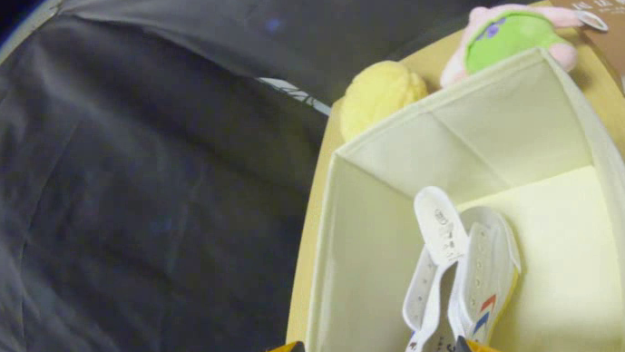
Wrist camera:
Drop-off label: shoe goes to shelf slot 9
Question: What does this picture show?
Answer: A pale fabric box with a white shoe inside sits on a light-coloured surface, with soft toys behind it and dark fabric to the left.

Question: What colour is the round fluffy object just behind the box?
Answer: The round fluffy object is yellow.

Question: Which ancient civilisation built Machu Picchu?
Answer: The Inca

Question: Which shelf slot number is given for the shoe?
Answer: The shoe goes to shelf slot 9.

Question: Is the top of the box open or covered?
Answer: The top of the box is open.

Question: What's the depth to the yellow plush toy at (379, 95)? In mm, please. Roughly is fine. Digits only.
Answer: 404

